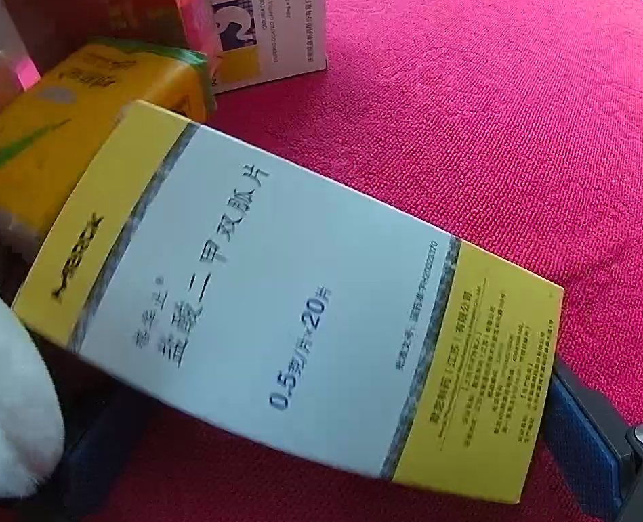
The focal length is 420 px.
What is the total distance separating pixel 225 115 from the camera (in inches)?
7.16

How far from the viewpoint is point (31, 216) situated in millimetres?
84

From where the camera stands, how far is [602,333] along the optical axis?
11.6 cm

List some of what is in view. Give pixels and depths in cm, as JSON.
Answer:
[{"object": "yellow-and-white medicine box", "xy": [280, 305], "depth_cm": 8.1}]

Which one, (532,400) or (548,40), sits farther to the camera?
(548,40)

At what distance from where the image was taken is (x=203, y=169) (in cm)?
8.7

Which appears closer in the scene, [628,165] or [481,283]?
[481,283]

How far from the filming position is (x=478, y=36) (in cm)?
22.0

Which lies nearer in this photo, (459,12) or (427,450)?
(427,450)

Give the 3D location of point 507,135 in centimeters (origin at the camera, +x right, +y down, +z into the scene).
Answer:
(8.4, -5.6, 16.9)

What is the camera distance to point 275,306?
8.1 cm

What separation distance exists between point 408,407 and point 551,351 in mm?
43

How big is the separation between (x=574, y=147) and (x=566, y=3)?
20.8 centimetres

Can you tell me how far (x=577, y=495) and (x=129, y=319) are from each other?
0.345 feet

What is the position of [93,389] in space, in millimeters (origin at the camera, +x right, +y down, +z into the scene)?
(-54, 31, 86)

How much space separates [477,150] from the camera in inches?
6.43

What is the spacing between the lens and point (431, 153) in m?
0.163

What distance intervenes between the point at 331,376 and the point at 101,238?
0.054 meters
